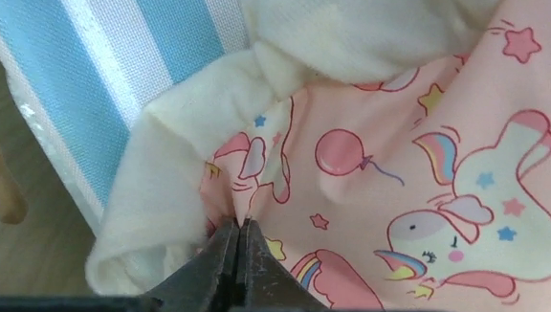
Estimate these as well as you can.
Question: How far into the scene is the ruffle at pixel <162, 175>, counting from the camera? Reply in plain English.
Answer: Seen from the camera, the ruffle at pixel <162, 175> lies at a depth of 126 mm.

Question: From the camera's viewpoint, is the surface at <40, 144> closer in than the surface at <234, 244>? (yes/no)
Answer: no

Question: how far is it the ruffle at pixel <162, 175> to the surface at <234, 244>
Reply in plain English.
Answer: The straight-line distance between the ruffle at pixel <162, 175> and the surface at <234, 244> is 33 mm.

